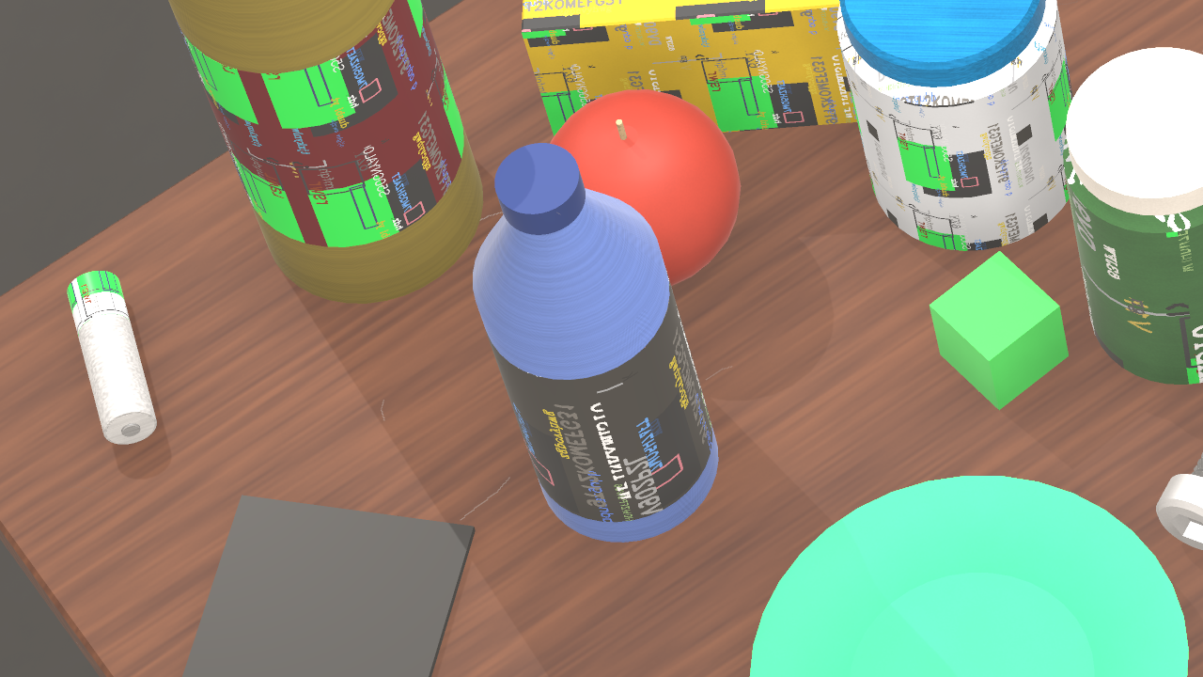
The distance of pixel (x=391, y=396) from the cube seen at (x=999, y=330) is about 0.24 m.
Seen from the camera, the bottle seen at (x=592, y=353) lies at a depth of 1.89 m.
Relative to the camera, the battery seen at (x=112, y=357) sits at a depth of 2.06 m.
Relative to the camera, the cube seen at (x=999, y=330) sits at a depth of 1.98 m.
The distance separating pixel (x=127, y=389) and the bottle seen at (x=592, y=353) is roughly 0.24 m.
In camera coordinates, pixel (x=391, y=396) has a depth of 2.05 m.
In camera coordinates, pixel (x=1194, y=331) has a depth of 1.95 m.
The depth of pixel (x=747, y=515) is 1.99 m.
